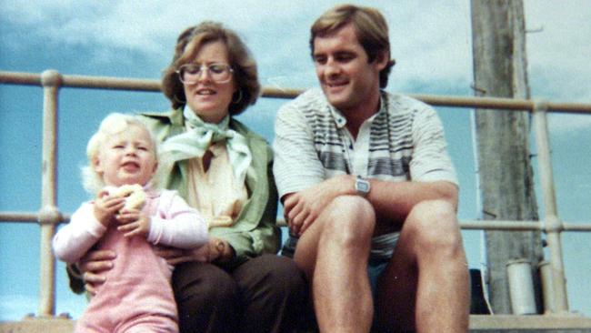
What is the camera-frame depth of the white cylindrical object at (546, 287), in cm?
392.9
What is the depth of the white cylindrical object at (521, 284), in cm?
510.5
